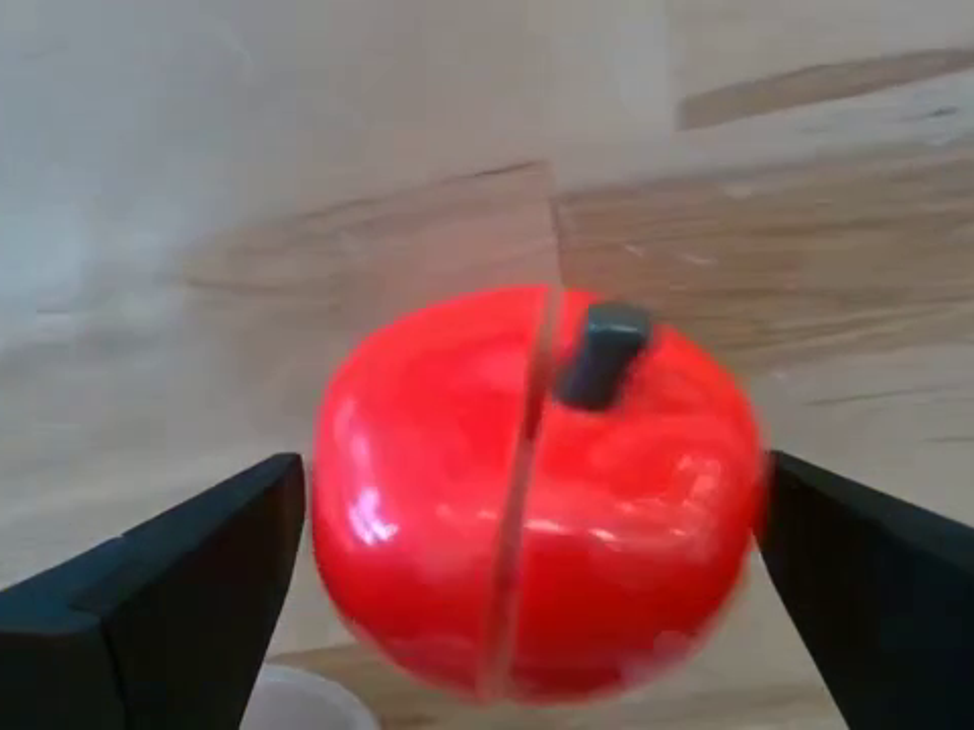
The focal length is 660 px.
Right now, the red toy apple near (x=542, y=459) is 1.3 in from the gripper tips.
